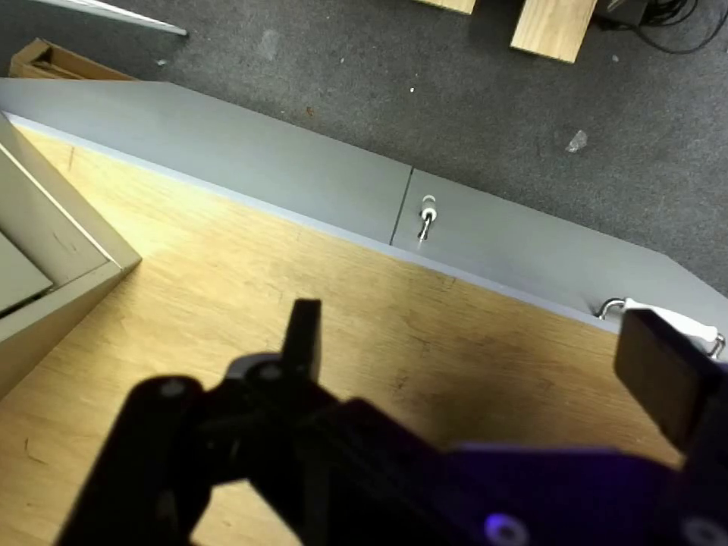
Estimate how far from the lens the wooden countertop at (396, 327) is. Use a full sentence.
From the lens, the wooden countertop at (396, 327) is about 498 mm away.
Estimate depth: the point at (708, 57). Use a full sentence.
The scene depth at the point at (708, 57) is 1238 mm.
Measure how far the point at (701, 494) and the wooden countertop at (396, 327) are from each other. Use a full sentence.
The distance from the point at (701, 494) to the wooden countertop at (396, 327) is 421 mm.
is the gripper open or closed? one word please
open
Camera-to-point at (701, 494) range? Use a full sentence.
The depth of the point at (701, 494) is 77 mm.
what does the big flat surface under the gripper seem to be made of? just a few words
light-coloured wood, maybe plywood
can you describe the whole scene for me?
a dark gripper is held over a light wooden surface with a grey panel running along its far edge. the panel has metal and white fittings on it, and there's a pale grey box-like structure at the left. beyond the panel is a dark grey carpeted floor with a few pieces of wood and some black cables.
